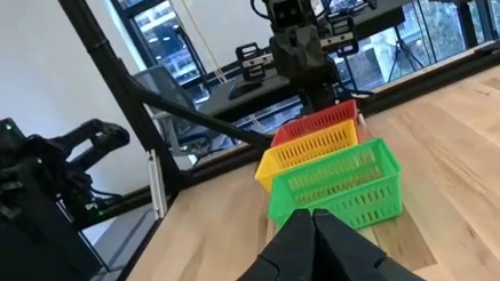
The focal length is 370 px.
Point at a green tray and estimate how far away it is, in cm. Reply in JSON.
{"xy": [320, 182], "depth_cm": 49.6}
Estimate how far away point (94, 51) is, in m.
0.701
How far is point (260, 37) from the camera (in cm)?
320.9
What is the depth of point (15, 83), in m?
2.701
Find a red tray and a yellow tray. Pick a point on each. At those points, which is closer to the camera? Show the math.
Red tray: pixel (310, 120), depth ≈ 70.1 cm
Yellow tray: pixel (333, 138), depth ≈ 59.2 cm
Depths: 59.2 < 70.1
Answer: yellow tray
